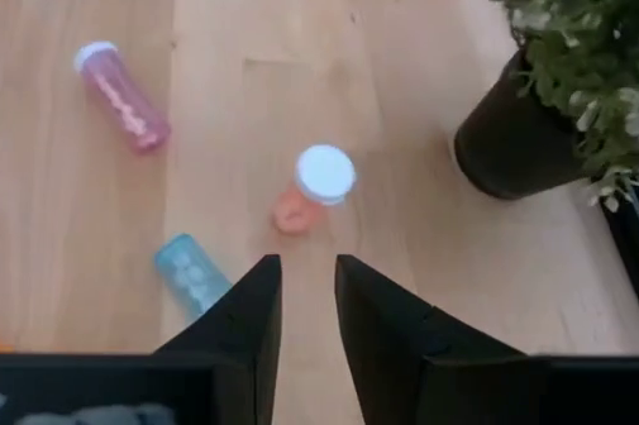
Stretching a string straight from the camera to each, which of the plant or the pink bottle @ (98,62) needs more string?
the pink bottle
Were the two exactly the same model, which would appear tinier in this gripper's view, the plant or the pink bottle @ (98,62)?
the pink bottle
Which piece, right or left, would the plant land in if the picture were sliced top to bottom at a point between the plant and the pink bottle @ (98,62)?
right
To slide the plant until it touches the pink bottle @ (98,62), which way, right or left, must the plant be pushed as seen in the image?
left
If this photo were rotated 180 degrees, which would then sit nearer the bottom edge, the pink bottle @ (98,62) or the light blue bottle @ (199,285)?
the pink bottle
If I add a logo on one half, which half makes it overlap the light blue bottle @ (199,285), right or left?
left
